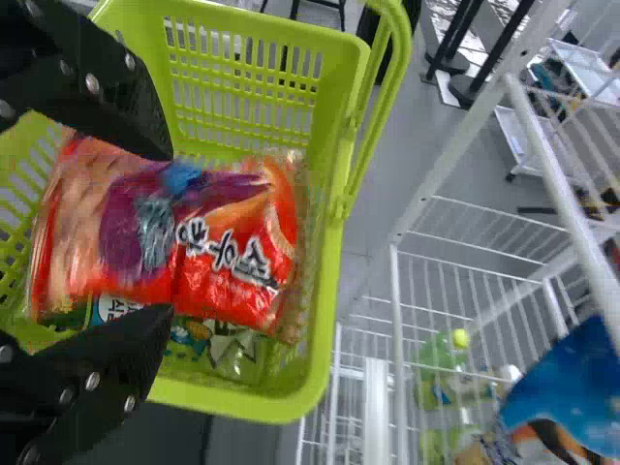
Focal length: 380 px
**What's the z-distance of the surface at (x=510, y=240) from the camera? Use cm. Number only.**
160.8

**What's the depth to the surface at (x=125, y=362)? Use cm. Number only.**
13.3

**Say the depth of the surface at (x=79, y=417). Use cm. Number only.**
11.2

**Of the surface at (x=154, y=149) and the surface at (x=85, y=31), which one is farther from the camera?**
surface at (x=154, y=149)

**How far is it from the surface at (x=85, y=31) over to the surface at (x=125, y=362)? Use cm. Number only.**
10.5

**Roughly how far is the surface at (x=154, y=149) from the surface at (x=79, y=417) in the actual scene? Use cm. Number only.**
9.5

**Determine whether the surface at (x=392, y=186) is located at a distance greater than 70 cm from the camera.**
yes

